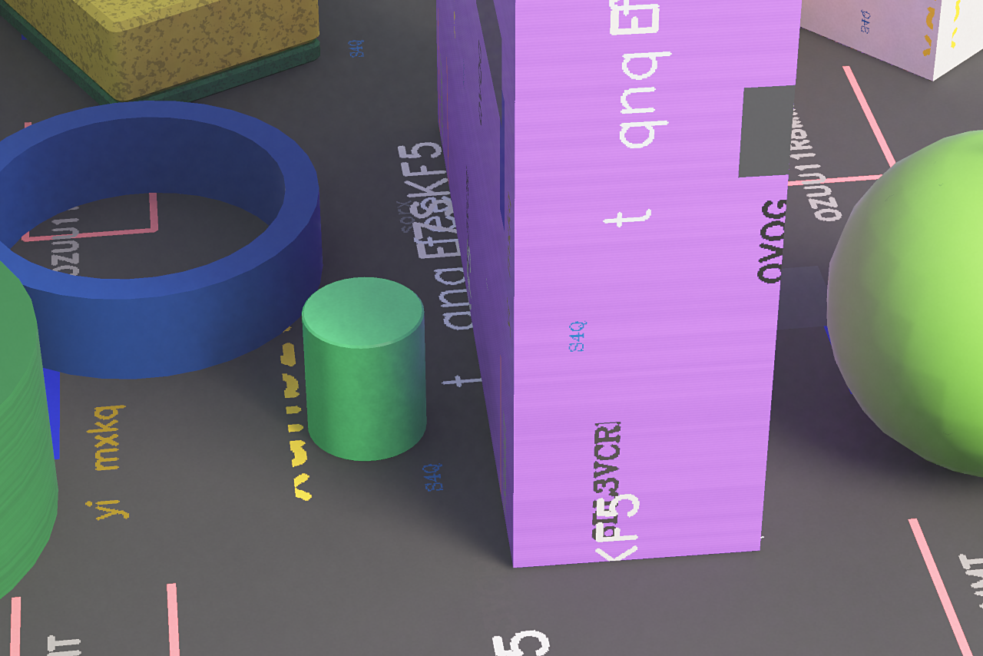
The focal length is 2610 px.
Between the surface at 664,350 and the surface at 852,28, the greater distance from the camera belongs to the surface at 852,28.
Checking the surface at 915,146 against the surface at 647,490, the one with less depth is the surface at 647,490.
The z-distance from the camera to the cylinder at 365,368 is 59.9 centimeters.
